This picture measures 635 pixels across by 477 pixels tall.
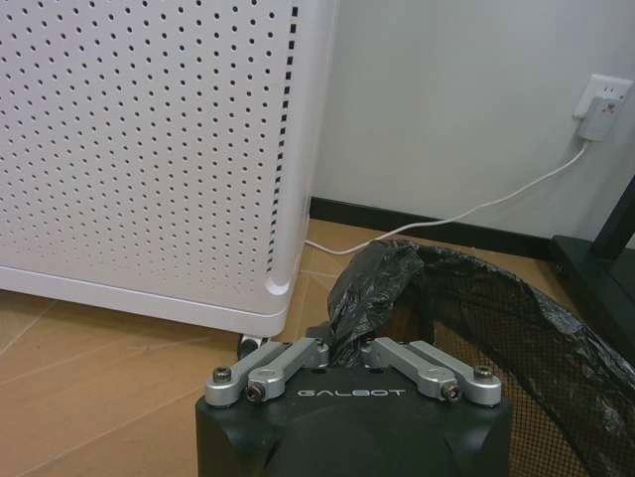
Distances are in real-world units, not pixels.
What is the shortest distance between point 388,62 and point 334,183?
297 millimetres

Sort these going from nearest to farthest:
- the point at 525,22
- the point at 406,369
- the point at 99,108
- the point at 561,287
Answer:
the point at 406,369
the point at 99,108
the point at 525,22
the point at 561,287

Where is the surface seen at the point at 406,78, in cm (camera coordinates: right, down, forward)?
(18.5, -35.2, 82.6)

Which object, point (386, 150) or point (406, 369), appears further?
point (386, 150)

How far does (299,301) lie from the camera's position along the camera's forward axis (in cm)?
72.8

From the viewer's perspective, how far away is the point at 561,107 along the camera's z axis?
2.699 feet

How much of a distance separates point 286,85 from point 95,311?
1.599 ft

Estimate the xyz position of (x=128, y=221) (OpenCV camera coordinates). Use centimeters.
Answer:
(-23.7, -2.8, 48.3)

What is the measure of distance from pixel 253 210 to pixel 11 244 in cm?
34.7

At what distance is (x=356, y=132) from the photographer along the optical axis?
89.8 centimetres

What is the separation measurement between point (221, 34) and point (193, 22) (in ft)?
0.090

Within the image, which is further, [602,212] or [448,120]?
[602,212]

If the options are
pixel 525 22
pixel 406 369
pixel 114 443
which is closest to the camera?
pixel 406 369

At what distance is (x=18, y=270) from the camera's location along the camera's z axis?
0.543m

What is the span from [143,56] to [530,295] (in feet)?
1.331

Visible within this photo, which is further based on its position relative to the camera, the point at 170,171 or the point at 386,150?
the point at 386,150

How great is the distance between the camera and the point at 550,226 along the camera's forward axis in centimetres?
96.2

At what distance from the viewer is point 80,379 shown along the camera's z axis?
0.525 m

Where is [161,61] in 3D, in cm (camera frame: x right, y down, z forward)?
(-15.6, -18.1, 38.4)

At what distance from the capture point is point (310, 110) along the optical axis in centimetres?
42.2

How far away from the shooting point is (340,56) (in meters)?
0.816

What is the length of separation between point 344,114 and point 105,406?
2.335 feet

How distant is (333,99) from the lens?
0.859m
